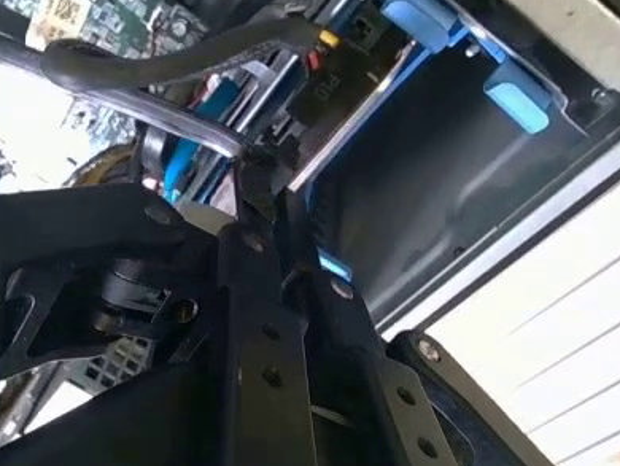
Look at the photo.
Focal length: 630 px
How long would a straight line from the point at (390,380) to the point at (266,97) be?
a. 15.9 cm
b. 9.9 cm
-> b.
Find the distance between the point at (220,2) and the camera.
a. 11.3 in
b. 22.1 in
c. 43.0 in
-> a.
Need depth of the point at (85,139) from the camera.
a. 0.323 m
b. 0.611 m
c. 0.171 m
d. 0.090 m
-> a.
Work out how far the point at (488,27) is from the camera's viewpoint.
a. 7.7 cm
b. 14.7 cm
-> b.
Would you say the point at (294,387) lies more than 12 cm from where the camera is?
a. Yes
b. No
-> b.
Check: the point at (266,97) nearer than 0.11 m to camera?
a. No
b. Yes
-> a.
